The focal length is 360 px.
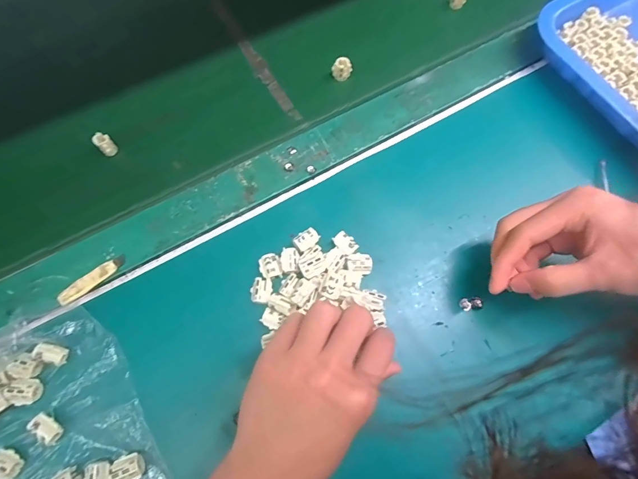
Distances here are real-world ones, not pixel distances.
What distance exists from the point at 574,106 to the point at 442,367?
32.3 centimetres

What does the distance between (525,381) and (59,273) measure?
409mm

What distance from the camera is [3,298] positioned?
302mm

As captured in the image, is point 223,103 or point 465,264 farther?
point 223,103

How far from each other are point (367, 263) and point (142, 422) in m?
0.220

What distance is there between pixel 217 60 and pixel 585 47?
1.357 ft

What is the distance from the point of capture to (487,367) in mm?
313

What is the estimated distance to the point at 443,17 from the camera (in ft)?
1.599

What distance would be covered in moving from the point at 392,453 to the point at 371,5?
1.735 ft

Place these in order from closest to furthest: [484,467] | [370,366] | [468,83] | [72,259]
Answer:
[370,366]
[484,467]
[72,259]
[468,83]

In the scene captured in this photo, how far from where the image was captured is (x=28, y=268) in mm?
312

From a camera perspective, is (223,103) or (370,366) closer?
(370,366)

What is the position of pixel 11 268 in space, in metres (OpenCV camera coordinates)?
(-0.273, 0.026, 0.314)

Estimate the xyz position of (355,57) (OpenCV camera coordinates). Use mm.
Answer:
(47, -241, 484)

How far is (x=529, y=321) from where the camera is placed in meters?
0.322

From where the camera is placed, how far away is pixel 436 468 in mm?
280

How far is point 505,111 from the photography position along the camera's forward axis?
0.413 metres

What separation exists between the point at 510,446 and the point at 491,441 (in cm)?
1.4

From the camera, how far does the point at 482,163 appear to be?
398 mm

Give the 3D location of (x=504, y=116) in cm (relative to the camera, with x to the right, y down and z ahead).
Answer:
(20.5, -13.6, 41.1)

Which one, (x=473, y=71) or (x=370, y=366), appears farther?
(x=473, y=71)

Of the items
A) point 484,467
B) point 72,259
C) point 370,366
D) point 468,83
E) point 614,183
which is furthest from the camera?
point 468,83

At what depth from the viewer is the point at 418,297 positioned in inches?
13.16
